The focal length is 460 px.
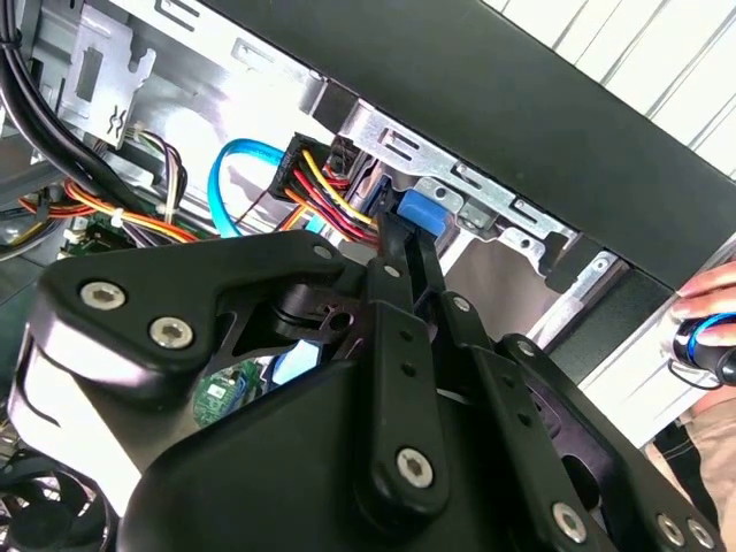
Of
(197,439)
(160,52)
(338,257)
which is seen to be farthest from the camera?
(160,52)

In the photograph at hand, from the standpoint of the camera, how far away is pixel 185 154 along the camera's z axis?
0.307m

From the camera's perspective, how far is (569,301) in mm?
158

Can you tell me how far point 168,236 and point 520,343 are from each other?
0.601ft

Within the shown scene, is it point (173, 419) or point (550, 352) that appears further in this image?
point (550, 352)

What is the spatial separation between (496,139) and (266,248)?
0.234 ft

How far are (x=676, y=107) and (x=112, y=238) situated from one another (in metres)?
0.386

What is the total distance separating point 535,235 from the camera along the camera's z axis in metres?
0.156

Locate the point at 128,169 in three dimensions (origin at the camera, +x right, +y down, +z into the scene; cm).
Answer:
(-15.9, -6.9, 30.0)

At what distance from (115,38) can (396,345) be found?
0.737ft

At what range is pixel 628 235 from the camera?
13.9 cm

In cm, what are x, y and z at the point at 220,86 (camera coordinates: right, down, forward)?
(-9.2, -11.7, 28.4)

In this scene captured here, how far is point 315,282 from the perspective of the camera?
0.357 feet

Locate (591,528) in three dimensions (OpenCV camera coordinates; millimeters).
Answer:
(33, 37, 66)

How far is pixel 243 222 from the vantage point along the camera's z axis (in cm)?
33.0

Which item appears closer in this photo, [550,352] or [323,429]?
[323,429]

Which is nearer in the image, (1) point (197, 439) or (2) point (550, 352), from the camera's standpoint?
(1) point (197, 439)

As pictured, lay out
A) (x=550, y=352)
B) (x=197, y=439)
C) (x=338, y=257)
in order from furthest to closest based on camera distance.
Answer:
(x=550, y=352) → (x=338, y=257) → (x=197, y=439)

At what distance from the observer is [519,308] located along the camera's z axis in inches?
8.41

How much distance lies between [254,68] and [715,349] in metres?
0.363

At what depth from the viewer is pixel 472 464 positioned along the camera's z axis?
3.13 inches

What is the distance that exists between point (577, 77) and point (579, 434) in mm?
90

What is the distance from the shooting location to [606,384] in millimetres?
392
